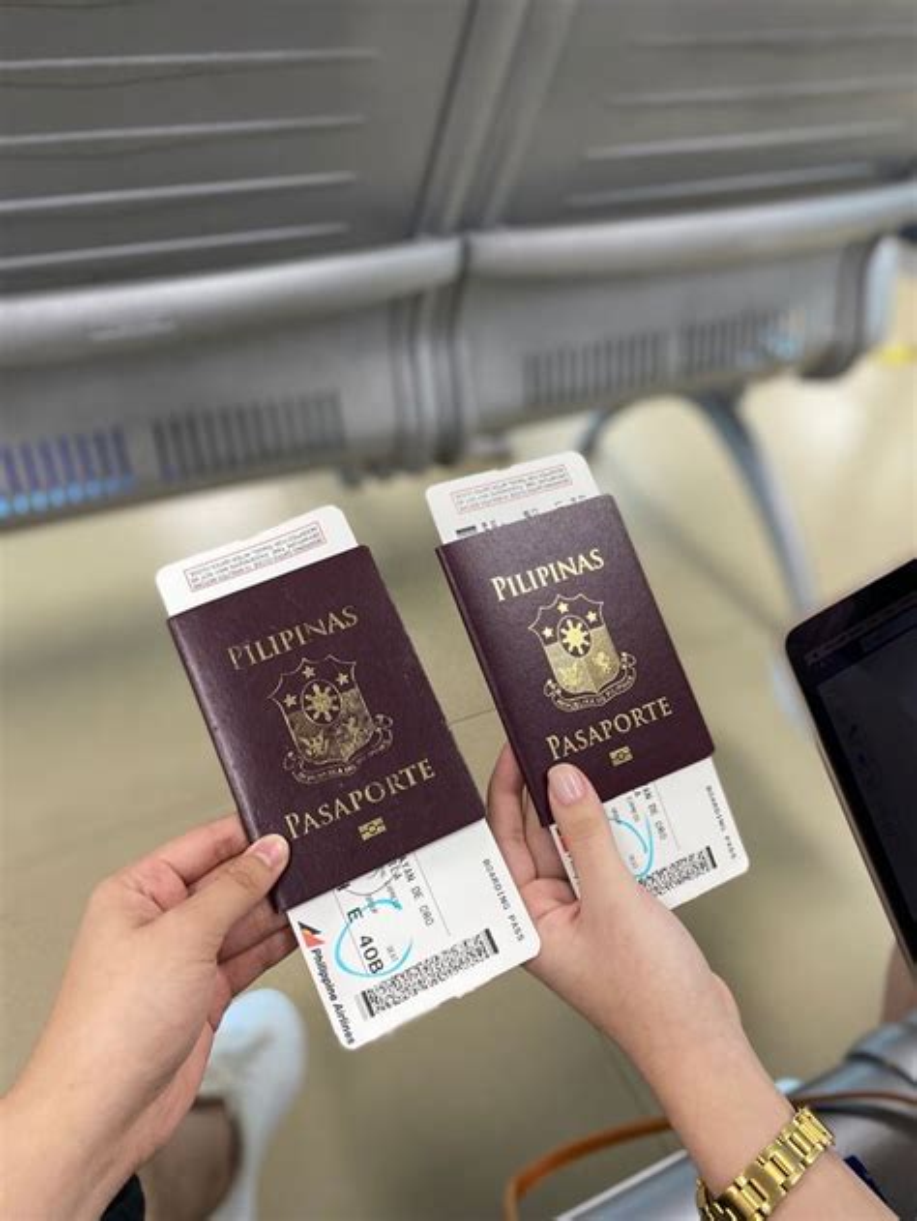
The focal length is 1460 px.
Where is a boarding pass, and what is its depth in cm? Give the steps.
Location: (413, 893)
Endpoints: (246, 540), (440, 1001)
Apparent size = √((440 − 246)² + (1001 − 540)²) = 500 px
Real size ≈ 20.3 cm
Distance = focal length × real size ÷ apparent size = 1460 × 20.3 ÷ 500 = 59.3 cm
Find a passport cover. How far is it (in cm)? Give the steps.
Location: (324, 722)
Endpoints: (262, 583), (389, 858)
Apparent size = √((389 − 262)² + (858 − 583)²) = 303 px
Real size ≈ 12.3 cm
Distance = focal length × real size ÷ apparent size = 1460 × 12.3 ÷ 303 = 59.3 cm
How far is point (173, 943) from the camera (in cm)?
56.1
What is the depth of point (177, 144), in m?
0.754
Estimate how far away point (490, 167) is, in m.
0.850
